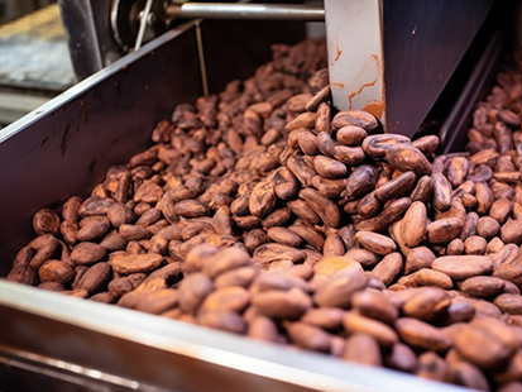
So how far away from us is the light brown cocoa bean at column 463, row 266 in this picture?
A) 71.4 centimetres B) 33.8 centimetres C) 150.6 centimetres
B) 33.8 centimetres
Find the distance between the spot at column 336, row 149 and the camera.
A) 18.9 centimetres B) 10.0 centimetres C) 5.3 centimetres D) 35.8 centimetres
D) 35.8 centimetres
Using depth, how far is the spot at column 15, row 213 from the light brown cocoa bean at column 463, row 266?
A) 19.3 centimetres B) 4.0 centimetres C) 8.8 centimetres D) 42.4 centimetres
A) 19.3 centimetres
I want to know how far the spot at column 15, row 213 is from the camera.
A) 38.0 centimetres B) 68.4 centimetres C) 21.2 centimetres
A) 38.0 centimetres
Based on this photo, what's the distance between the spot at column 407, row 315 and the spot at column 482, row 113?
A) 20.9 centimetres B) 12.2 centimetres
A) 20.9 centimetres
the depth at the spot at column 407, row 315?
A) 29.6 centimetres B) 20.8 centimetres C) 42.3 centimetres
A) 29.6 centimetres
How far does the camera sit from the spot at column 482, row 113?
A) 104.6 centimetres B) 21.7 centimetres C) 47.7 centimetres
C) 47.7 centimetres
